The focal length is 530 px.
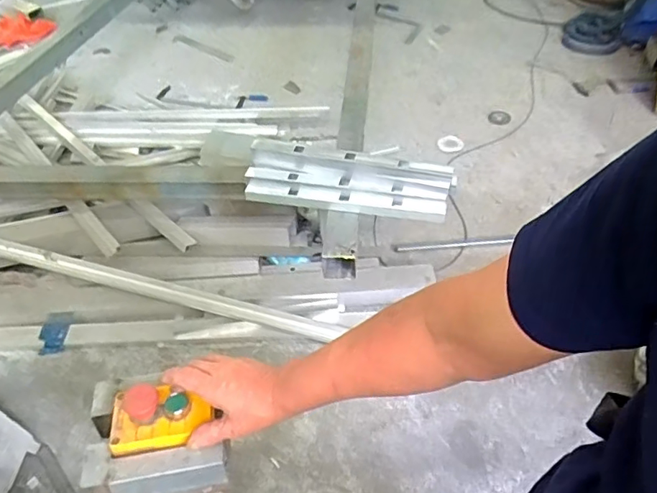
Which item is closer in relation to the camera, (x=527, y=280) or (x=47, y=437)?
(x=527, y=280)

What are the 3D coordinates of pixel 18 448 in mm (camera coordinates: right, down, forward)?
(-776, 504, 1327)

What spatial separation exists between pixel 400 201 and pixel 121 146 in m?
1.36

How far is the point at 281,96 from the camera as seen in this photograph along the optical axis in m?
2.50

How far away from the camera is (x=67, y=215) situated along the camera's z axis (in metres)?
1.82

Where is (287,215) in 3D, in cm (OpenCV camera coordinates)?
(-13.7, -10.5, 178.8)

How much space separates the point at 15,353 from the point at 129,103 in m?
1.39

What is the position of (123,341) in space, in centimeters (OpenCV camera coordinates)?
(-61.5, 28.5, 159.0)

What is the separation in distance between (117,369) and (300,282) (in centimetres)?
58.5

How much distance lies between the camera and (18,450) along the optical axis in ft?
4.36

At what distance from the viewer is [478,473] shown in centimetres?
133.6

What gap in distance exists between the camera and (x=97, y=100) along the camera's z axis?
8.423ft

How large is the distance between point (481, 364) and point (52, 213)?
5.846 ft

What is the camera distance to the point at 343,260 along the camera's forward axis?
4.105 feet

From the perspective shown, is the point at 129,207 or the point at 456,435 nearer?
the point at 456,435

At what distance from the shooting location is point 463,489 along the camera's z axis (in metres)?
1.31

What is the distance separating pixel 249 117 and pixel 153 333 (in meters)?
1.06

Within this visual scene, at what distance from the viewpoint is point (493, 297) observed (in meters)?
0.37

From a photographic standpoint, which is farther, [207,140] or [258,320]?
[207,140]

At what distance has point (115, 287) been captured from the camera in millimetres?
1638

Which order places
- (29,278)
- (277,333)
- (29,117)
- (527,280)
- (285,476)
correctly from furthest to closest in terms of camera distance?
(29,117), (29,278), (277,333), (285,476), (527,280)

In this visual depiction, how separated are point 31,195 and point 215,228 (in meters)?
0.59

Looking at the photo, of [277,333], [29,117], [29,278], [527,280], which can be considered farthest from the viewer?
[29,117]
